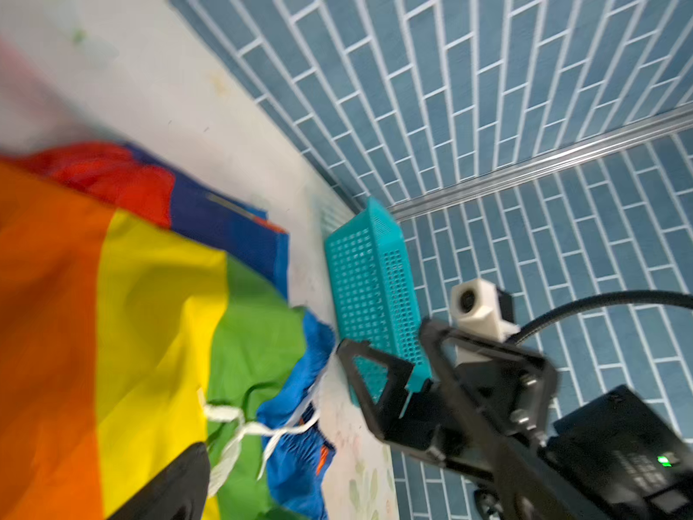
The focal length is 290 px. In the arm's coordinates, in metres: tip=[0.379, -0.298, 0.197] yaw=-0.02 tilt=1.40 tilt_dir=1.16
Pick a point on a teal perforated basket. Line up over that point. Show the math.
Teal perforated basket: pixel (375, 300)
Spot straight below the gripper: (93, 477)
Offset right in the image ≈ 0.260 m
Offset up in the image ≈ 0.244 m
Image right, in the arm's axes = (cos(yaw), sin(yaw)) = (cos(-0.02), sin(-0.02)) = (1.000, -0.020)
Image up, in the arm's axes = (-sin(yaw), cos(yaw)) = (0.020, 1.000)
Move = offset right * image right + offset up * image up = 0.260 * (1.000, -0.020) + 0.244 * (0.020, 1.000) = (0.265, 0.239) m
New position = tip + move = (0.379, -0.298) + (0.265, 0.239) = (0.644, -0.059) m
Distance to move = sqrt(0.265^2 + 0.239^2) = 0.357 m
Lined up to begin with (within 0.02 m)? 0.357 >= 0.02, so no
